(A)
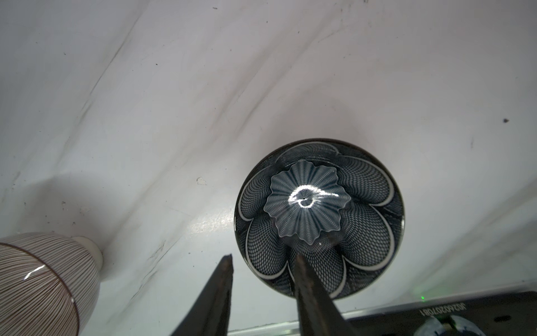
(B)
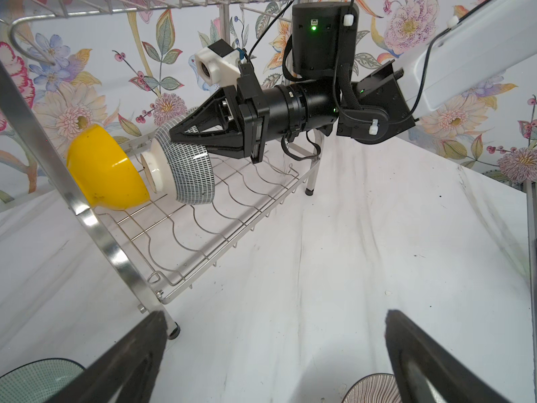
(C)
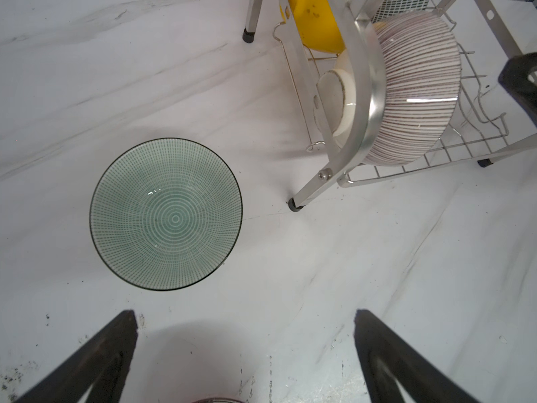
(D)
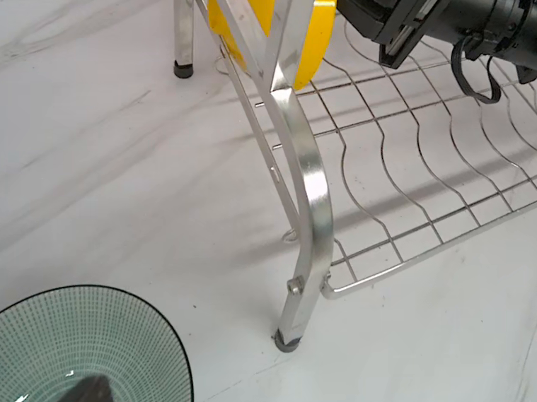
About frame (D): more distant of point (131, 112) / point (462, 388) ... Point (131, 112)
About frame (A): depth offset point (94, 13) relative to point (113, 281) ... -2.1 inches
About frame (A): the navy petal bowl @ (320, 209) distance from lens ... 7.1 inches
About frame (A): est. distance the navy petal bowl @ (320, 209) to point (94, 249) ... 9.8 inches
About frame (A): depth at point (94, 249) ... 8.2 inches
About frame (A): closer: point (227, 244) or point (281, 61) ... Point (281, 61)
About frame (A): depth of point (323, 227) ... 7.1 inches
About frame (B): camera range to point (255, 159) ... 12.2 inches
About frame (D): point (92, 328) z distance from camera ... 10.8 inches
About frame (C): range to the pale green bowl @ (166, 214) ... 8.2 inches
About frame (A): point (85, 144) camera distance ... 7.5 inches
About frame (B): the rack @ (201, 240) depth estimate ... 14.4 inches
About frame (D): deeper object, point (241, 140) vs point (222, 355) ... Point (241, 140)
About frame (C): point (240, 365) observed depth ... 8.2 inches
